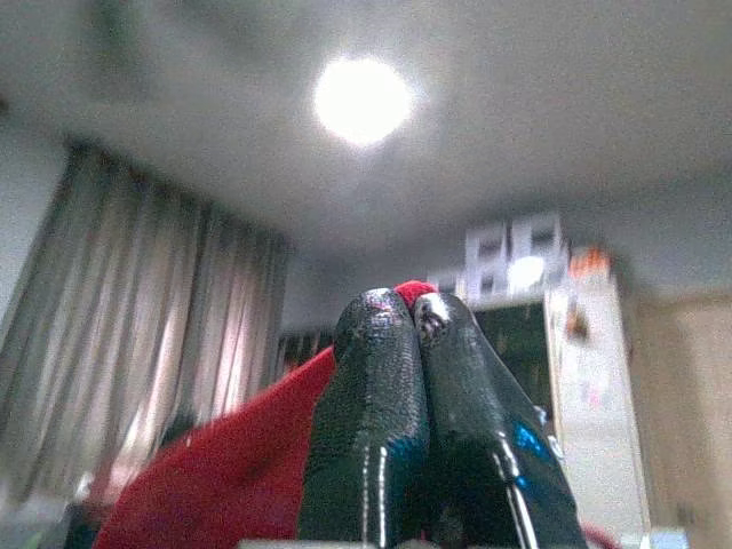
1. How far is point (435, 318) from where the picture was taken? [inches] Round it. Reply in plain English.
3 inches.
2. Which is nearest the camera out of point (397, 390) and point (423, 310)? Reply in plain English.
Looks like point (397, 390).
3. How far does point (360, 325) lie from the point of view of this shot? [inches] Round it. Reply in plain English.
3 inches from the camera.
